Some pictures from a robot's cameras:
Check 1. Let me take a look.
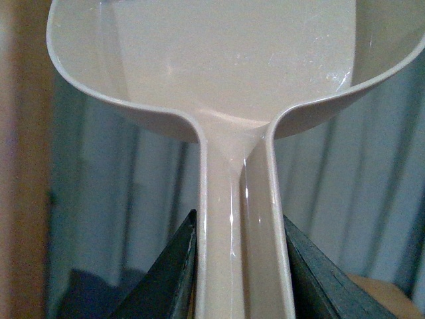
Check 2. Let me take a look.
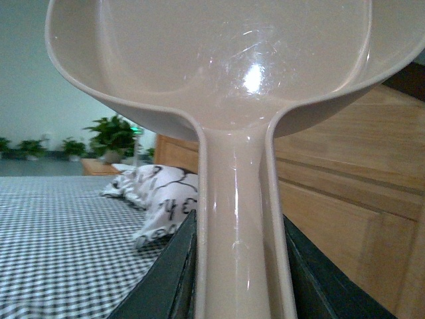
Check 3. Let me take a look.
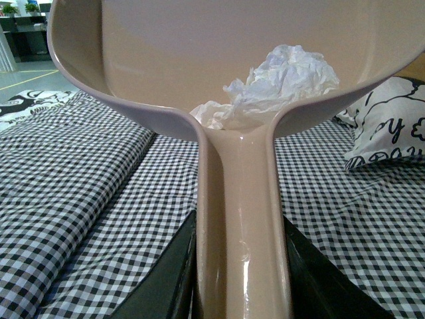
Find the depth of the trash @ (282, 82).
152 mm

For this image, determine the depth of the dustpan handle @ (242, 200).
95 mm

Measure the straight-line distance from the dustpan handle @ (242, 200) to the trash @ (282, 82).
88 mm

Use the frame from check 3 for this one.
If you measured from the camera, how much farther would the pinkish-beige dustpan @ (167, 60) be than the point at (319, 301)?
126 mm

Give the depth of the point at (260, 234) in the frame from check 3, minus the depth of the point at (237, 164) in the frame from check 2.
-22 mm

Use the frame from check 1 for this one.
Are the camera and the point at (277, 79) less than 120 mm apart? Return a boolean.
False

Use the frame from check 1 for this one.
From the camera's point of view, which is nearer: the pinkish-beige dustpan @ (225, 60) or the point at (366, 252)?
The pinkish-beige dustpan @ (225, 60)

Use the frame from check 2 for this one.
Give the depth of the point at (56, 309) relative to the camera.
511 mm

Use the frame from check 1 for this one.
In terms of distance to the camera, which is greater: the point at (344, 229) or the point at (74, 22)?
The point at (344, 229)

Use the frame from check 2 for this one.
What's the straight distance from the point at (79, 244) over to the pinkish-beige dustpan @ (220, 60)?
745 mm

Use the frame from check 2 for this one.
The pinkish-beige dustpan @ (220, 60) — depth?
173 mm

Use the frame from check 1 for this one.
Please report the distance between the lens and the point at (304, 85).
172 mm

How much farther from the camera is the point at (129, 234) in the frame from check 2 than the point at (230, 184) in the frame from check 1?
729 mm

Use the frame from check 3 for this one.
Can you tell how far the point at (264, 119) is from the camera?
137 mm

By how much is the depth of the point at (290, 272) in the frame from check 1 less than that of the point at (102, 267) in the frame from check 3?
400 mm

